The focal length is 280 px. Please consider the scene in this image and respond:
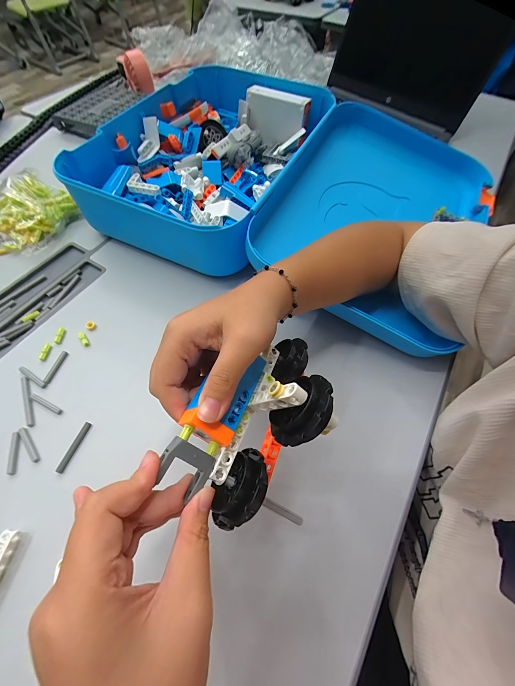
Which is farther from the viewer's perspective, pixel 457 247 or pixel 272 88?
pixel 272 88

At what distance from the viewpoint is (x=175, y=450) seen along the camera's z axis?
0.547 ft

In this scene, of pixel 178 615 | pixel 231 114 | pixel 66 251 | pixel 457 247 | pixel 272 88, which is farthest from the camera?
pixel 231 114

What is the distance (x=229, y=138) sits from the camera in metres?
0.47

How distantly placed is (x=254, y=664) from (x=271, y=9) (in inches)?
59.48

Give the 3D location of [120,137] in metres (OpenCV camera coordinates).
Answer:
(-0.205, -0.307, 0.424)

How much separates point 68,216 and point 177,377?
16.14 inches

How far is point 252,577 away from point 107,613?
0.541 ft

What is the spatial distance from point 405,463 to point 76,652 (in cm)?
27.5

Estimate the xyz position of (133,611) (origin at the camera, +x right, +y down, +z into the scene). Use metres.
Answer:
(-0.052, 0.113, 0.119)

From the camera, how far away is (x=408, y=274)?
0.983 ft

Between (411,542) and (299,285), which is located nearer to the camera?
(299,285)

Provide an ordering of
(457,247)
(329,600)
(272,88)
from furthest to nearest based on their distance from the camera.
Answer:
(272,88), (457,247), (329,600)

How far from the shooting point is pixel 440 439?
10.83 inches

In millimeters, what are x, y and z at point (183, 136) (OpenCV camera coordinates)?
(-122, -343, 473)

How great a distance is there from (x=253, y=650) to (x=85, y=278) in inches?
17.22

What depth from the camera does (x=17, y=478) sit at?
0.878ft

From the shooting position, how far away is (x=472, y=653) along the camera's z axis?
0.618 feet

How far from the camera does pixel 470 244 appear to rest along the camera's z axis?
0.843 ft

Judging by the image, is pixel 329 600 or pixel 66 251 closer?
pixel 329 600

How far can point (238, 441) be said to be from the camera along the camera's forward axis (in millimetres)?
190

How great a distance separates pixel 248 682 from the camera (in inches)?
8.19

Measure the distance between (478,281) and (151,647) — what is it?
0.32 metres
